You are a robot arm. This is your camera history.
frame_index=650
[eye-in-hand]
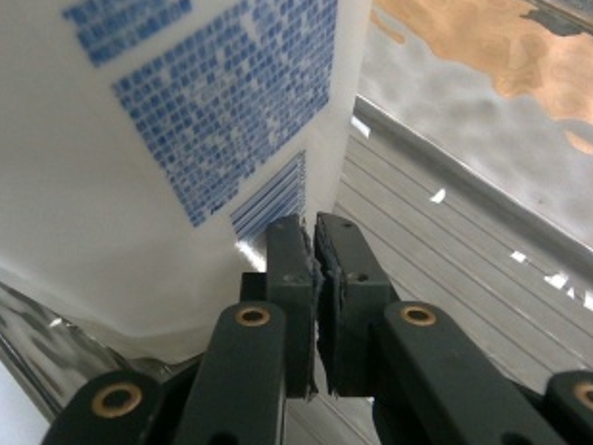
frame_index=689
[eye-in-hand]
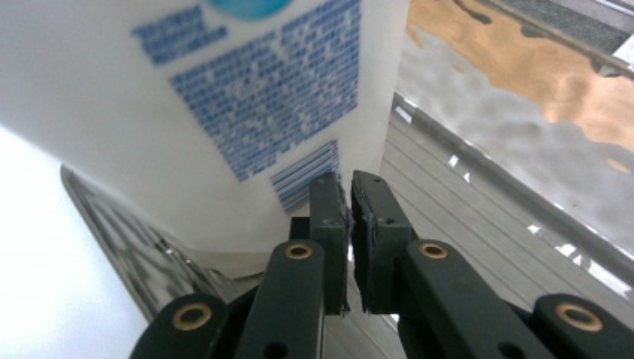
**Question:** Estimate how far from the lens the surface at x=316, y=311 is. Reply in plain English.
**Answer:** About 5.4 cm from the camera.

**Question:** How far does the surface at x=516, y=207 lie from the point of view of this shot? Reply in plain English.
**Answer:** 16.2 cm from the camera.

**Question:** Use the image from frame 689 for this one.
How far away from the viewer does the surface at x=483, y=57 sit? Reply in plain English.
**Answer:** About 14.1 cm from the camera.

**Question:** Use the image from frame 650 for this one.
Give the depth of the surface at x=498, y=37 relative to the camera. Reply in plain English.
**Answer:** I'd say 13.3 cm.

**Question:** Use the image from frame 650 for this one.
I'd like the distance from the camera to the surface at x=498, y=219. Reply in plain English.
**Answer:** The camera is 17.1 cm from the surface at x=498, y=219.

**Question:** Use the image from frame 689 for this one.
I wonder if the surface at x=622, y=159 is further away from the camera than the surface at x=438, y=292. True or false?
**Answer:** True.

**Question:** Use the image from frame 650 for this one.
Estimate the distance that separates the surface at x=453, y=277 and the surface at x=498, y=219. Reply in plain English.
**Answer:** Straight line: 3.2 cm.

